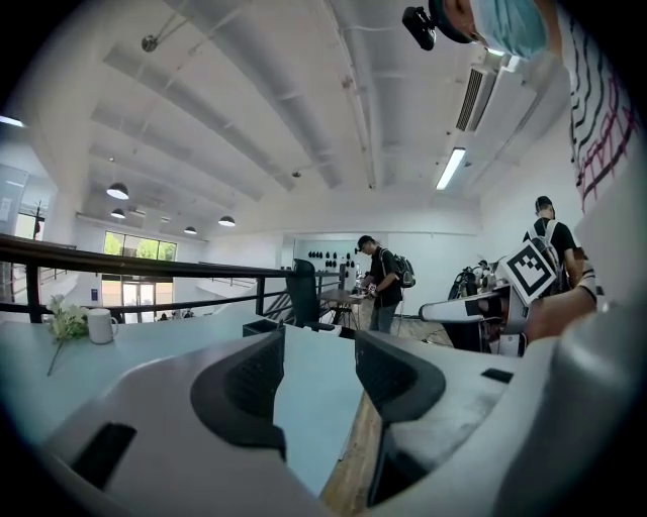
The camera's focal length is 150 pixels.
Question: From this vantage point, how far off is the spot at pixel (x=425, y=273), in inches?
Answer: 140.6 inches

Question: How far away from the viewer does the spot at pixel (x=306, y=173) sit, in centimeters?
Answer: 421.1 centimeters

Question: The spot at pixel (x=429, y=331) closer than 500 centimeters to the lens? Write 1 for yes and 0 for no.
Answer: 1

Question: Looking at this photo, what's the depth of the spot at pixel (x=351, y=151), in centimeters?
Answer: 317.4 centimeters

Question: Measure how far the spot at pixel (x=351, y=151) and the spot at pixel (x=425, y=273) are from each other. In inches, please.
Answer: 140.5 inches

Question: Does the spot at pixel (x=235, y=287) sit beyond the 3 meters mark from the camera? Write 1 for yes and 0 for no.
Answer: 1

